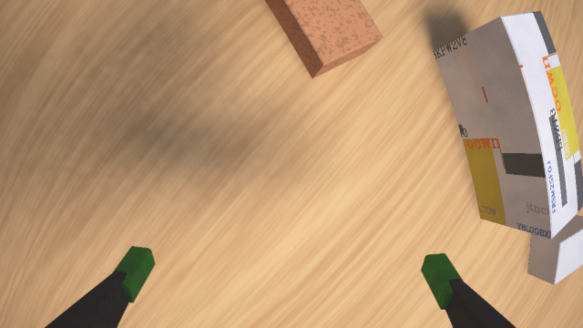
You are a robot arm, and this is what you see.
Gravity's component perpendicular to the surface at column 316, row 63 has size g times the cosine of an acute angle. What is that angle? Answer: 90 deg.
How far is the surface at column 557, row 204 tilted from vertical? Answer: 90 deg.
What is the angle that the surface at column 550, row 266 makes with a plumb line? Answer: 0 deg.
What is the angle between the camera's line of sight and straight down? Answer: 8 deg.
